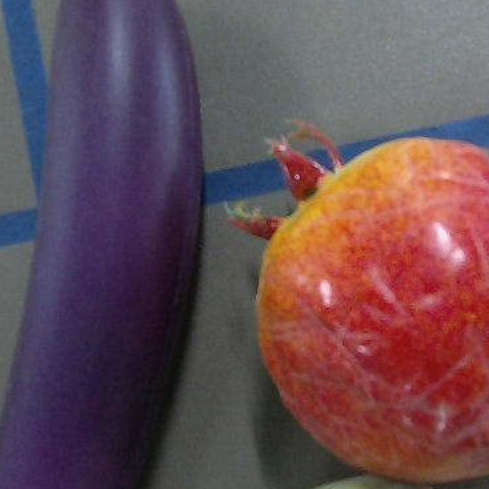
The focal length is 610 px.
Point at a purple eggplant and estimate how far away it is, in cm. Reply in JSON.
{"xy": [119, 203], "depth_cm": 16.2}
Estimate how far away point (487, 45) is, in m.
0.194
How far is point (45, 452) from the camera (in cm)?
16.3
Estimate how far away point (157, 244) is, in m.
0.165
